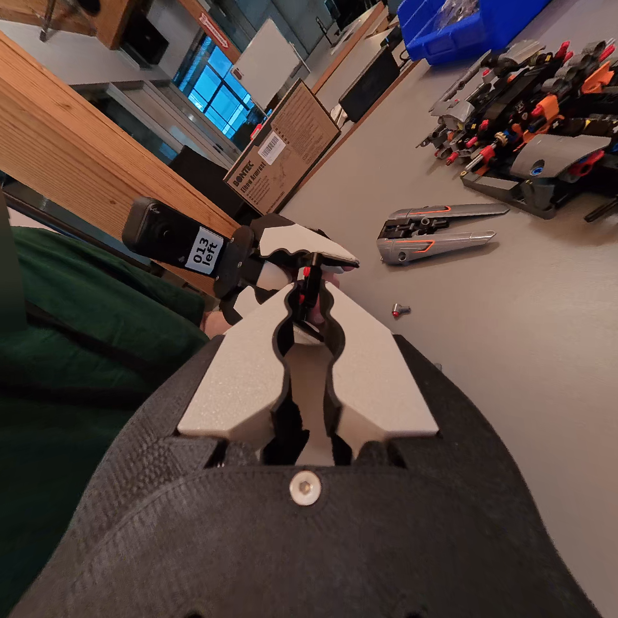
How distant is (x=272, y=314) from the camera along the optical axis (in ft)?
0.343

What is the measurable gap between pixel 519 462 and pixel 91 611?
17.0cm

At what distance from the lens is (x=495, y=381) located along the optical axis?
15.6 cm

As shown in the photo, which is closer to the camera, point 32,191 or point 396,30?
point 396,30

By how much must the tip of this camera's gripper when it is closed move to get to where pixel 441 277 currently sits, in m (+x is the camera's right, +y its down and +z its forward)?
(0.113, -0.012, 0.070)

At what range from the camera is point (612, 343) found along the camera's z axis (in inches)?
5.09

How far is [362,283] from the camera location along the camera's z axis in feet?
0.965

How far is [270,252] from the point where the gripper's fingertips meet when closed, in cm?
6.4

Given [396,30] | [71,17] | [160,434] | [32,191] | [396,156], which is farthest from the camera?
[71,17]

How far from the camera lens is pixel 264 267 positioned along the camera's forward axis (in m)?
0.235

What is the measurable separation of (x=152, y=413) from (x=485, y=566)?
7.4 cm

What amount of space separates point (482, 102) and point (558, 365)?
9.79 inches

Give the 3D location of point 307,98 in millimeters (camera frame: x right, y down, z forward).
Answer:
(-3, -479, 591)

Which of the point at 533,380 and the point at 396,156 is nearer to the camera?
the point at 533,380

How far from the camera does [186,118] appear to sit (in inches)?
170.48

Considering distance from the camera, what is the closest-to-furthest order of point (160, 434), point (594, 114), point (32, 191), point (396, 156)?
point (160, 434)
point (594, 114)
point (396, 156)
point (32, 191)

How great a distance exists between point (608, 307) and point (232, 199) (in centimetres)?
125.6

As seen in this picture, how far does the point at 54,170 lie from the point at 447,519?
81.1cm

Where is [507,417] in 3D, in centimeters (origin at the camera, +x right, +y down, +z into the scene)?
(11.0, 6.0, 14.4)

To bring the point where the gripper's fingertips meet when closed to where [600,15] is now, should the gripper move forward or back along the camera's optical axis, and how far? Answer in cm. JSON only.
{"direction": "forward", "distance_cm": 9.3}

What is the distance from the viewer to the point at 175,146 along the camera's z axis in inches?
150.76

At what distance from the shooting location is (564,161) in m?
0.148

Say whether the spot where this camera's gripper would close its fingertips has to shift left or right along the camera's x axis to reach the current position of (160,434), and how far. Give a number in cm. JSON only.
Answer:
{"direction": "left", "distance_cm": 3.6}

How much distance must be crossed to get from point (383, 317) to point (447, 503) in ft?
0.672

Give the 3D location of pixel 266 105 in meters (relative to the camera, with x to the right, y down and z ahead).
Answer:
(-0.611, -2.960, 3.769)

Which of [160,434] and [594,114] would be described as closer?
[160,434]

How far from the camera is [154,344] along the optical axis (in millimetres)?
304
